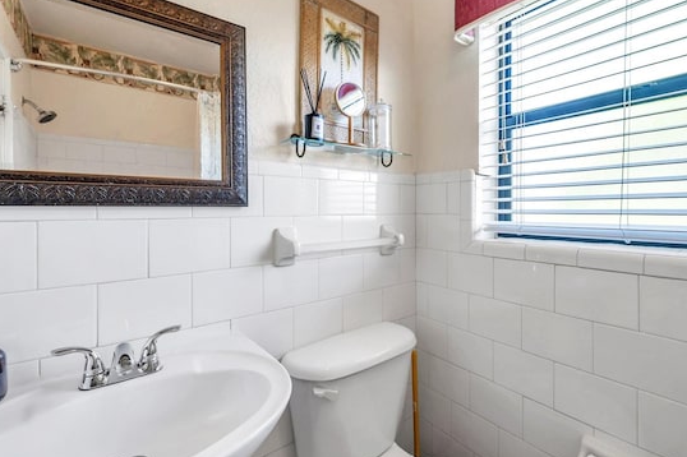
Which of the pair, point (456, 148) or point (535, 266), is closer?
point (535, 266)

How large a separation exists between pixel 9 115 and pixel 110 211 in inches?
10.7

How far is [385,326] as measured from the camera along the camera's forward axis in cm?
132

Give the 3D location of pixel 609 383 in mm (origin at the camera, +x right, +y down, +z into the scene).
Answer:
(750, 434, 926)

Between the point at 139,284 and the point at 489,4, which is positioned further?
the point at 489,4

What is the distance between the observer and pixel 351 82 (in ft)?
4.23

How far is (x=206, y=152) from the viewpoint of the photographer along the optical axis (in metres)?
0.99

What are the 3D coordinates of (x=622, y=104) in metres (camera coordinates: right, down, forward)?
(0.81, -0.36, 0.92)

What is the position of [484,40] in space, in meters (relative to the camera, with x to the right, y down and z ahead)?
(0.54, -0.72, 1.23)

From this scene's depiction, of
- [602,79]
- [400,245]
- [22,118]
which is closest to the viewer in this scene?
[22,118]

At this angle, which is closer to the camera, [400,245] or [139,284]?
[139,284]

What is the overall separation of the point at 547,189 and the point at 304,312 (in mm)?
952

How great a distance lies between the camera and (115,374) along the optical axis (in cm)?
83

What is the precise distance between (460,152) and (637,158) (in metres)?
0.57

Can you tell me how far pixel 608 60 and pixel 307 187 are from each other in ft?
3.23

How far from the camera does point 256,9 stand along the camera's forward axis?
107 centimetres

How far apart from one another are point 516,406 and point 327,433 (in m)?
0.65

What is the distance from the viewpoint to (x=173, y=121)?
948 millimetres

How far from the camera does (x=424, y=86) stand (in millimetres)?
1462

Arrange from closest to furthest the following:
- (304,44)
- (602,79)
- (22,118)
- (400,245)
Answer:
(22,118), (602,79), (304,44), (400,245)

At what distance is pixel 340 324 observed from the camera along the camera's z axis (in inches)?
51.0

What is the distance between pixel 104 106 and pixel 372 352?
103 cm

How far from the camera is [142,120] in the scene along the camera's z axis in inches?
36.0
